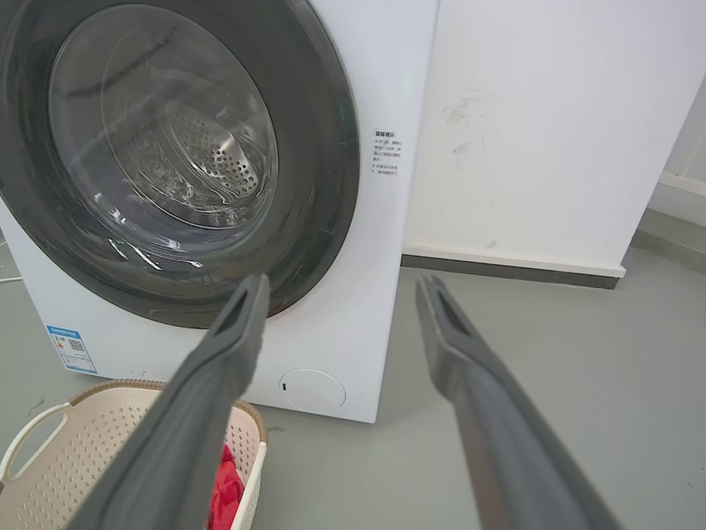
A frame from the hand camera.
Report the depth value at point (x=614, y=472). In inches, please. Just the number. 25
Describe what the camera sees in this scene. A white front-loading washing machine with a round, dark-rimmed door stands on a grey floor beside a plain white panel. In the lower left is a cream basket with small holes and a brown rim, with some red fabric inside. Two grey gripper fingers reach into the view from the bottom.
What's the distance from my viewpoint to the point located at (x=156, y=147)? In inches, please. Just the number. 19
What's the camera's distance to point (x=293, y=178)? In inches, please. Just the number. 16
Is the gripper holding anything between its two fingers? No, the space between the two fingers is empty.
